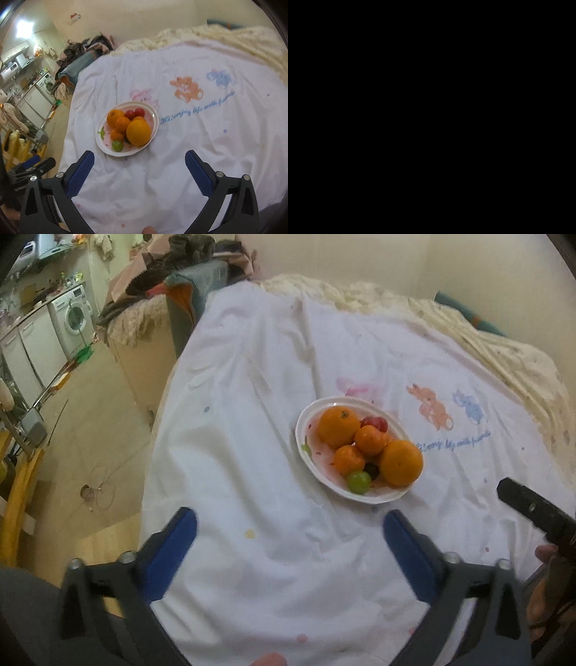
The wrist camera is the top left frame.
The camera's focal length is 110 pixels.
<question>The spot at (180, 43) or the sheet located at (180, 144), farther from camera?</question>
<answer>The spot at (180, 43).</answer>
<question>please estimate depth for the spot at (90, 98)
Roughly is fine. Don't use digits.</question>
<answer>Four hundred eighty-seven millimetres.</answer>
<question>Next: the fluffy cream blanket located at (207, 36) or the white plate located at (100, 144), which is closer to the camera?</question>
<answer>The white plate.</answer>
